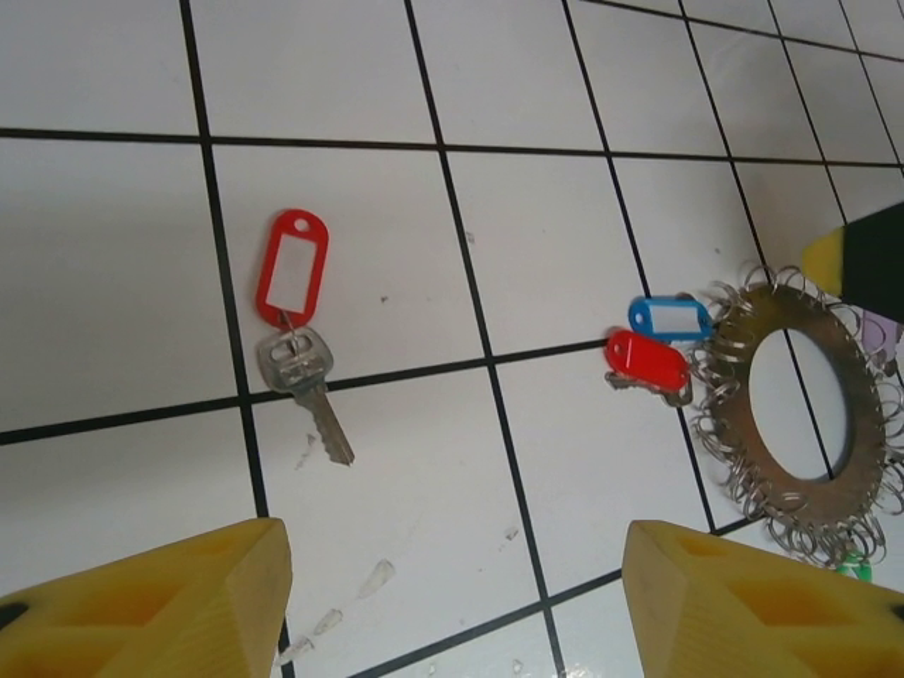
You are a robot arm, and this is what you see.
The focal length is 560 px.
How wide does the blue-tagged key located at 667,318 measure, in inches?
About 0.9 in across.
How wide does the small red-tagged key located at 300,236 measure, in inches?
About 0.8 in across.
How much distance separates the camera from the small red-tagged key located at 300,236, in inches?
About 8.4 in.
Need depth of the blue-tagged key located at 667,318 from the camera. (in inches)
Close to 11.1 in.
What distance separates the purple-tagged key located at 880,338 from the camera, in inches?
It's roughly 14.3 in from the lens.
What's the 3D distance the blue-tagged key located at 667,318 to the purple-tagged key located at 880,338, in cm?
Somewhere around 19.0 cm.
